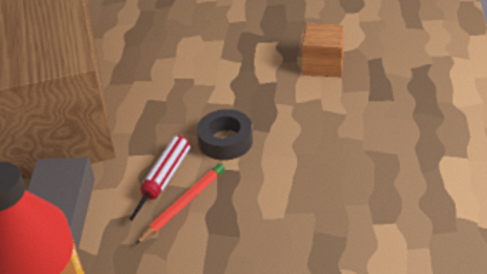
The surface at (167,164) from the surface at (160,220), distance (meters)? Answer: 0.060
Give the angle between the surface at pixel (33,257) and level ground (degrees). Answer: 61
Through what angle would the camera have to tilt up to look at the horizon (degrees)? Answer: 42
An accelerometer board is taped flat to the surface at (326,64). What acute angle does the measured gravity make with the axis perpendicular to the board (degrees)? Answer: 90
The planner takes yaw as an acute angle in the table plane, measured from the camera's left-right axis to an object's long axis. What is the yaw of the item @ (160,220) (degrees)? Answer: 51
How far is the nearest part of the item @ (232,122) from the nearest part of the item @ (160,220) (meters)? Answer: 0.011
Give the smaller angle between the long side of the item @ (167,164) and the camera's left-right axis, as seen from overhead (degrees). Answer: 68
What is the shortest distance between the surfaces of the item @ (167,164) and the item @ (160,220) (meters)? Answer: 0.014
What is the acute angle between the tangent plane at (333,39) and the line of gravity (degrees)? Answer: 88
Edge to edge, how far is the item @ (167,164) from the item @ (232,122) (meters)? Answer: 0.010
